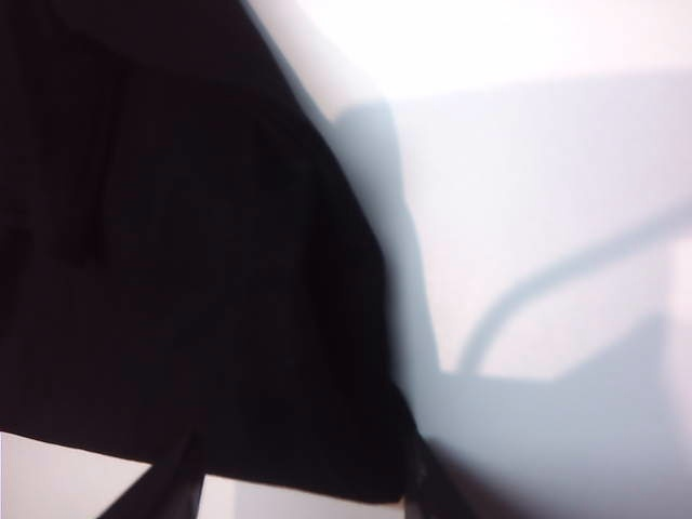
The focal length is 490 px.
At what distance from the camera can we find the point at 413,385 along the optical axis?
4.51 inches

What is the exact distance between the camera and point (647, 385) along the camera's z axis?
0.086 meters

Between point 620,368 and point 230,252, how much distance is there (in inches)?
3.81

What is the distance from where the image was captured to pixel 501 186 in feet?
0.320

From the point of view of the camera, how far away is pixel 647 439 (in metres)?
0.086

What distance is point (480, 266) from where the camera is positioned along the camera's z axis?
0.101 m

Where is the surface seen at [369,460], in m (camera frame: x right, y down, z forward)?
(0.004, 0.047, 0.115)

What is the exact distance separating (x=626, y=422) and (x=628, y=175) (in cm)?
4.3

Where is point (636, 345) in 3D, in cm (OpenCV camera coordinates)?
(5.0, 1.5, 8.6)

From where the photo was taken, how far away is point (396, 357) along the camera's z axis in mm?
117

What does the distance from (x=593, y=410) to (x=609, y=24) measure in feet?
0.224

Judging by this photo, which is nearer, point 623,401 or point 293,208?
point 623,401

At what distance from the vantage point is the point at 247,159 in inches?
5.22

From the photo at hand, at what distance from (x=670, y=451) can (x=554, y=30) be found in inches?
3.01

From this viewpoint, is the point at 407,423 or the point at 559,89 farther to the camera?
the point at 407,423

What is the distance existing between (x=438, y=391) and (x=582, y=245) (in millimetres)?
44

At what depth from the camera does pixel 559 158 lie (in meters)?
0.090

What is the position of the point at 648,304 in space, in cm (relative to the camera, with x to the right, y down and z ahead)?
(5.1, 0.8, 8.5)

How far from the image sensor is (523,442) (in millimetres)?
99

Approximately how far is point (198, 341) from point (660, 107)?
126 millimetres
